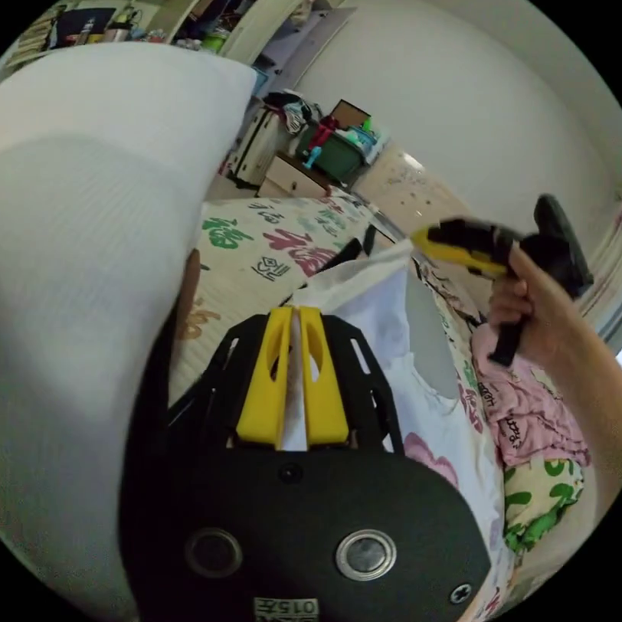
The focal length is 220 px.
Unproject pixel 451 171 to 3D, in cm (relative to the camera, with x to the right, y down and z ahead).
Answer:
(160.2, -151.9, 181.8)

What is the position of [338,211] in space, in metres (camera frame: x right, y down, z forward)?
(0.217, -0.740, 1.497)

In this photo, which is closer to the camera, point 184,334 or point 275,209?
point 184,334

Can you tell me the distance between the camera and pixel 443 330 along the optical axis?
3.704ft

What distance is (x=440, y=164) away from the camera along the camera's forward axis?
183.0 centimetres

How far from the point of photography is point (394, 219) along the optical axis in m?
2.265

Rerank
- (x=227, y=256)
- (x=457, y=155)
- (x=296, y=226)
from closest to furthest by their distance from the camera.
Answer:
(x=227, y=256)
(x=296, y=226)
(x=457, y=155)

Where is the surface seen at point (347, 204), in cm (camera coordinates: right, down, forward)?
(34.1, -95.9, 179.5)

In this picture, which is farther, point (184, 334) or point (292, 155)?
point (292, 155)

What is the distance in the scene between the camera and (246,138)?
78.63 inches

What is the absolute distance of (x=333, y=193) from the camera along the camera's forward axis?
5.765ft

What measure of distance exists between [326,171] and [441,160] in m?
1.335

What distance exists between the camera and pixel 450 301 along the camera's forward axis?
1700mm

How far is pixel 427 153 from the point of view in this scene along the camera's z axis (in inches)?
72.26

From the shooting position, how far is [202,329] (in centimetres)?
34.2

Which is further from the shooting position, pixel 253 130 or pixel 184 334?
pixel 253 130

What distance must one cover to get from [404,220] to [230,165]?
224.7cm

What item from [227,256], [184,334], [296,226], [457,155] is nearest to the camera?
[184,334]

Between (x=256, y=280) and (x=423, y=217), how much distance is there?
2371mm

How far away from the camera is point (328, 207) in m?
1.393

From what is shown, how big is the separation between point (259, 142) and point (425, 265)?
219.0cm

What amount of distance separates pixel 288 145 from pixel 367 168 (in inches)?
38.31

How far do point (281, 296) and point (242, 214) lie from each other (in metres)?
0.407
